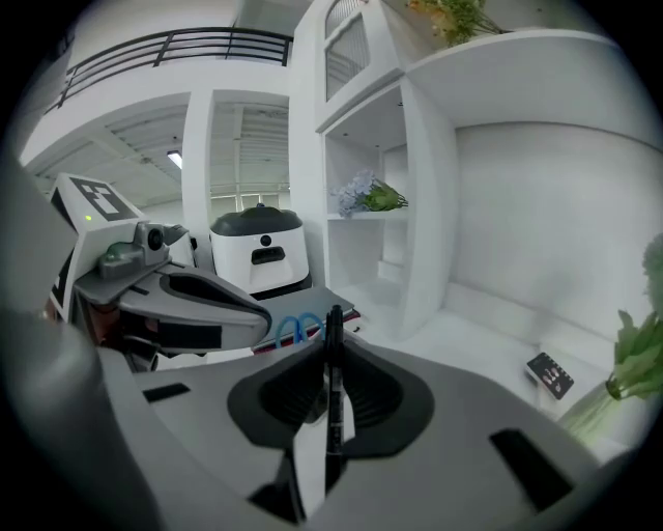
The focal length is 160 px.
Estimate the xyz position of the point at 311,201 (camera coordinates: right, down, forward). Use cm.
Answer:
(-16.3, -44.2, 103.3)

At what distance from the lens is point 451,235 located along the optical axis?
0.322 meters

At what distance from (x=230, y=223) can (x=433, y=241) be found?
0.783m

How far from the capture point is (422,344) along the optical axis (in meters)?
0.283

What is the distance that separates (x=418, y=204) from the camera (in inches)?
8.44

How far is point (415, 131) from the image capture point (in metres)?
0.181

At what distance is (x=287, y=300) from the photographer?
367 mm

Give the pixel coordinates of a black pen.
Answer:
(334,385)

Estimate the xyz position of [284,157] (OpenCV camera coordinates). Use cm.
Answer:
(-111.0, -238.5, 295.5)

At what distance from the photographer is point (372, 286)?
53.3cm

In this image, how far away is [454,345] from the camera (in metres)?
0.264

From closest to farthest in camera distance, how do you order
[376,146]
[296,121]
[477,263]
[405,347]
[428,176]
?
[428,176] → [405,347] → [477,263] → [376,146] → [296,121]

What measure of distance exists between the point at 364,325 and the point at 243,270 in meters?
0.613

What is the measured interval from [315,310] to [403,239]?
381mm

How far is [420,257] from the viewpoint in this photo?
0.818ft

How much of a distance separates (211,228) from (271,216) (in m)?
0.327

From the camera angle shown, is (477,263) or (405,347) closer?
(405,347)

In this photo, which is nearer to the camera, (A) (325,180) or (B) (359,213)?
(B) (359,213)
